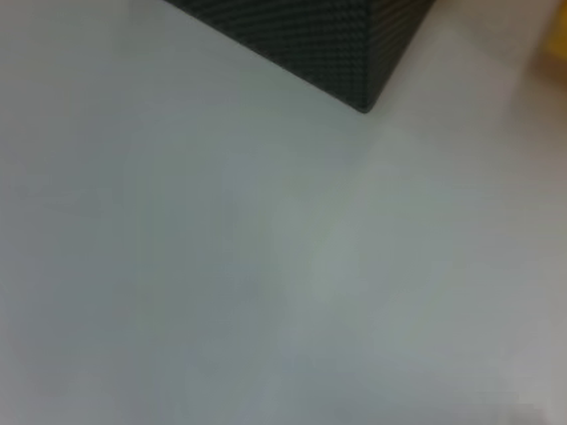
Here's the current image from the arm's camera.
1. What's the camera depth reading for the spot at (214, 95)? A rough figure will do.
Approx. 211 millimetres.
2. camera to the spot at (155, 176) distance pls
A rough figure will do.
Approx. 210 millimetres.
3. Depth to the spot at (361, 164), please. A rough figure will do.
Approx. 205 millimetres.
